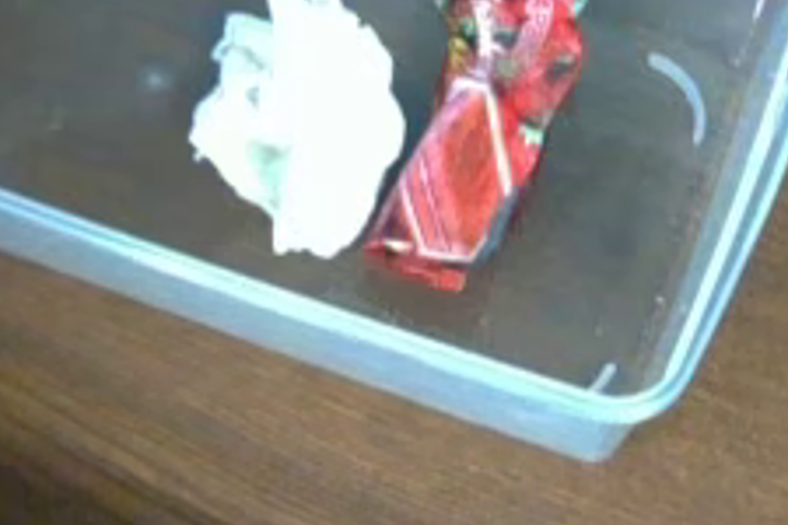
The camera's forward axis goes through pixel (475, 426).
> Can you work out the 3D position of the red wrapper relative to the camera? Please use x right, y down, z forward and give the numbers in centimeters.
(0.2, -9.8, 37.2)
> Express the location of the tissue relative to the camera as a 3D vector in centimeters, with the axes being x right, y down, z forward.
(-5.7, -10.4, 37.3)
